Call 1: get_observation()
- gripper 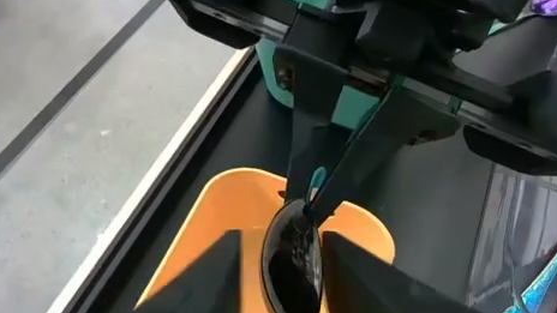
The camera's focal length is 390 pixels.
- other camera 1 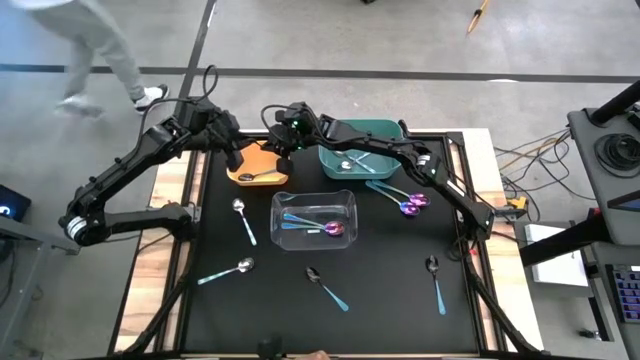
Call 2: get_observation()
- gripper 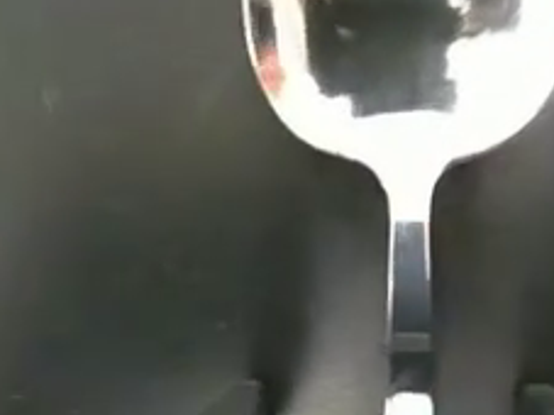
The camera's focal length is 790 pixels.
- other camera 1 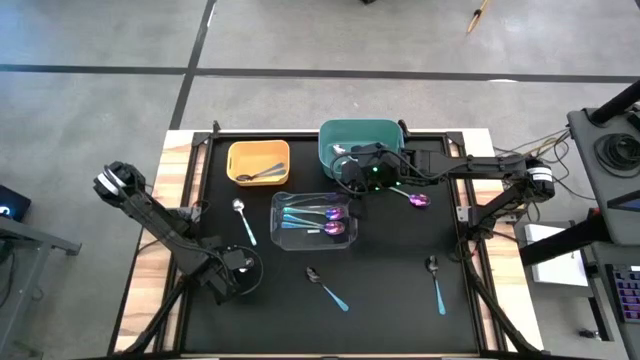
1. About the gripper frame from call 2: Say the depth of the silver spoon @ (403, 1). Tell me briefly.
92 millimetres from the camera.
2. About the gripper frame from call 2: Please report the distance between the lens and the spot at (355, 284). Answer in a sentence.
It's about 107 millimetres away.
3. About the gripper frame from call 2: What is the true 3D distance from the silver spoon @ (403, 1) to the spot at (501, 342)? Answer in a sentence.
It's about 47 millimetres.
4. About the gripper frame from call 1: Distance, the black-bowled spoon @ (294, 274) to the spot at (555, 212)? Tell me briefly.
approx 342 millimetres
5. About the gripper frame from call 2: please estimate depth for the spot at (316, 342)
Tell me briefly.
109 millimetres, roughly.
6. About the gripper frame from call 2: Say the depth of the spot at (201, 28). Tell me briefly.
Looks like 103 millimetres.
